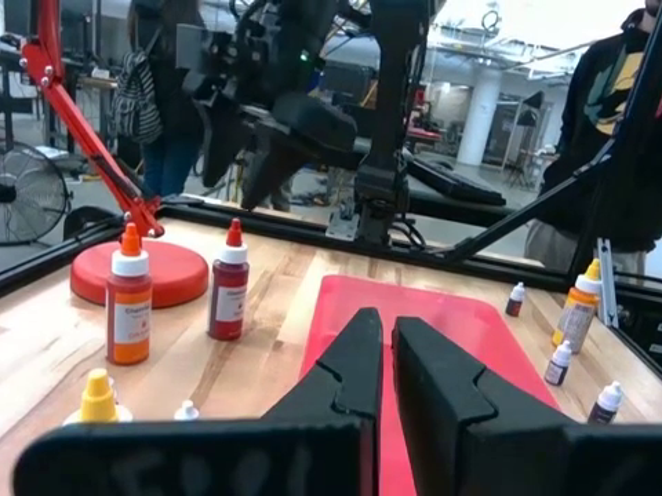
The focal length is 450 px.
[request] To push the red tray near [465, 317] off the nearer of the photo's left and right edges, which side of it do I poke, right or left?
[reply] Left
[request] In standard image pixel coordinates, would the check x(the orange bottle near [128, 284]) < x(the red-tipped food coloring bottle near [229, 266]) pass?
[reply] Yes
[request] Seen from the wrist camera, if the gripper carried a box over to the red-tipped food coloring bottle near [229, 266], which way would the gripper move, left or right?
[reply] Left
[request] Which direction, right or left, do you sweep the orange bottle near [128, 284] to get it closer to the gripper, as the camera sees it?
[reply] Right
